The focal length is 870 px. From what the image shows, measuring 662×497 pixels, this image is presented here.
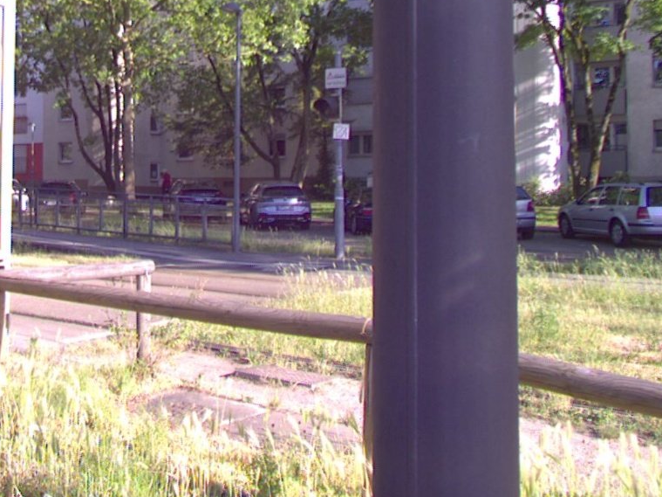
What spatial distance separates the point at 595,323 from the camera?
8.49 meters

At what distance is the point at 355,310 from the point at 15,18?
4.61 meters

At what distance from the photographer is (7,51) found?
576cm

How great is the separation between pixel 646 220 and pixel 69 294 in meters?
14.6

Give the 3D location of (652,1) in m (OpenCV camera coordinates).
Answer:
(11.21, -8.69, 34.01)

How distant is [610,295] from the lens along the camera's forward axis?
36.3 ft

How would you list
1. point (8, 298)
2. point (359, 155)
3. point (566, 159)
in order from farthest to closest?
point (359, 155), point (566, 159), point (8, 298)

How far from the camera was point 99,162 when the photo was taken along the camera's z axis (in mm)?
49405

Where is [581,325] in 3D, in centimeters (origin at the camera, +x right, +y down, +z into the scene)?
(210, 62, 843)

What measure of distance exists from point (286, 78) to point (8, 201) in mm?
40696

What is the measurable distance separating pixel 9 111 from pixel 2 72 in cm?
27

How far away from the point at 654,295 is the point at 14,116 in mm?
7873

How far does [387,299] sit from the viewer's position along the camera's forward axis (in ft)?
34.1

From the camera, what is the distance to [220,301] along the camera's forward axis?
32.7ft

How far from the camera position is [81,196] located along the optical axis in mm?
18653

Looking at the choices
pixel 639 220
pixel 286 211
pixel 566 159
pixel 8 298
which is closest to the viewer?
pixel 8 298

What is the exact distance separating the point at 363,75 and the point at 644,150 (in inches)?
490

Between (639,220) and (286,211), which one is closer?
(639,220)

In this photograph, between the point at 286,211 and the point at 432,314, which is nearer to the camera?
the point at 432,314

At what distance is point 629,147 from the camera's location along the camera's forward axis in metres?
42.6

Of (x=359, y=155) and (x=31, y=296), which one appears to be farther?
(x=359, y=155)

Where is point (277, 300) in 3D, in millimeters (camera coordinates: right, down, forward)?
(-605, 560, 9866)

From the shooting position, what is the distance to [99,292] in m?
10.6
